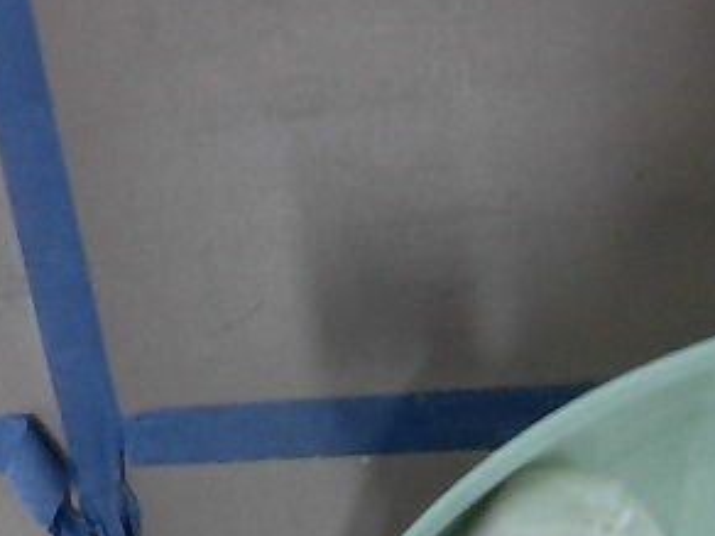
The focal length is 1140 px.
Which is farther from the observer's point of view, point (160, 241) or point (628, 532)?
point (160, 241)

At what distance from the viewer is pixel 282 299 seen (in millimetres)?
175

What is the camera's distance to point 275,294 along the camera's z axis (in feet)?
0.574

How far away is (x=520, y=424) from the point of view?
0.173 metres

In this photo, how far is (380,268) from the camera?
0.171 metres

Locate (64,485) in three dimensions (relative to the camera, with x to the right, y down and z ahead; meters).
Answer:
(-0.048, 0.036, 0.191)

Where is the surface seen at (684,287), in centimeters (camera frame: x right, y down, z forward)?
(4.8, 0.3, 16.2)

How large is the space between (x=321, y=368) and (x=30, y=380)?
0.048m

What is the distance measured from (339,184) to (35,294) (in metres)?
0.052

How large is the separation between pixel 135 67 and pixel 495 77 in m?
0.052

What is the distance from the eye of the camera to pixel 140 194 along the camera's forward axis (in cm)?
17.5

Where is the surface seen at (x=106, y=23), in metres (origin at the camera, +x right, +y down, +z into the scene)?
(-0.036, -0.035, 0.168)

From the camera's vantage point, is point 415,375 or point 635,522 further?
point 415,375

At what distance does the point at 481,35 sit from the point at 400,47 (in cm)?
1.2

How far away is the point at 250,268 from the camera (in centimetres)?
17.5

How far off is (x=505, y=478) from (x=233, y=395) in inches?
1.78

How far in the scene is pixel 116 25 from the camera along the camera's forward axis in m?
0.168

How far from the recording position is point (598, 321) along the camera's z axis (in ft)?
0.545

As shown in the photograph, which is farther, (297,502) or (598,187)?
(297,502)

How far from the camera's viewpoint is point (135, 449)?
7.36 inches

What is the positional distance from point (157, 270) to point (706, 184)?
0.083 meters
